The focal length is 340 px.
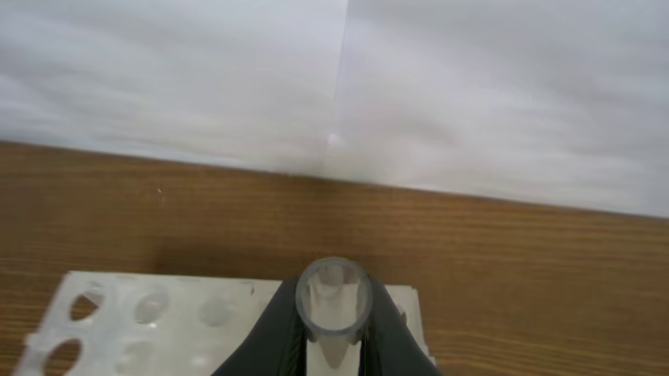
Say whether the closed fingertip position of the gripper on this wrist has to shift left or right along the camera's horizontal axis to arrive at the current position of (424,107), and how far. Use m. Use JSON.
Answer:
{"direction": "right", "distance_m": 0.072}

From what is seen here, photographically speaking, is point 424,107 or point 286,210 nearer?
point 424,107

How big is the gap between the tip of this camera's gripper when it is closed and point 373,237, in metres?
0.211

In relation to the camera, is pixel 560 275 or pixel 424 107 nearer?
pixel 424 107

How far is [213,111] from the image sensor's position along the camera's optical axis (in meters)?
0.284

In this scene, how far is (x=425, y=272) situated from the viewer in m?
0.292

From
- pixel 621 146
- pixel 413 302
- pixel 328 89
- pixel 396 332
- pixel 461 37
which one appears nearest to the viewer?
pixel 396 332

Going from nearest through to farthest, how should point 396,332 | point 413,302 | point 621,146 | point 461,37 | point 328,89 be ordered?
point 396,332
point 413,302
point 461,37
point 328,89
point 621,146

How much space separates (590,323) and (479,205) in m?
0.130

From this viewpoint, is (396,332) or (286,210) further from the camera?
(286,210)

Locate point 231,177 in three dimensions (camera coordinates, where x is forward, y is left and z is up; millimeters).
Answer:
(331, 98, 14)

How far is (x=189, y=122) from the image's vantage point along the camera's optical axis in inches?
11.65

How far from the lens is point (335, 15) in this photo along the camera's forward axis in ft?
0.716

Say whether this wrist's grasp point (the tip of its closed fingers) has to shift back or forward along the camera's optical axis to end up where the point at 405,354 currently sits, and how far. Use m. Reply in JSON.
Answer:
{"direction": "back", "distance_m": 0.040}

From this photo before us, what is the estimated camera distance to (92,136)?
0.320m

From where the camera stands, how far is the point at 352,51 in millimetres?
236

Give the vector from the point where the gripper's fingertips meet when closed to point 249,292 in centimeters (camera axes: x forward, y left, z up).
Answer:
(7.5, 4.3, -2.1)

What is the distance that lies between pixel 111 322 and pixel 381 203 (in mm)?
233

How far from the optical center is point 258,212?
1.015ft

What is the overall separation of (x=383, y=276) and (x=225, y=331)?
154mm

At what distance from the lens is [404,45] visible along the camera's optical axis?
0.231 meters

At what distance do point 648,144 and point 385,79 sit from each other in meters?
0.227

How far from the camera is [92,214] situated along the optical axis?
0.294 meters

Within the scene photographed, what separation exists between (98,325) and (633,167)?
1.350 feet

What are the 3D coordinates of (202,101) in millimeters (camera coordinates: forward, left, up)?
(278, 106, 73)

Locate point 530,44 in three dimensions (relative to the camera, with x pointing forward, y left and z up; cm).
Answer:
(22.3, -13.0, 9.7)

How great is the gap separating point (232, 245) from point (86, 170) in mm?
165
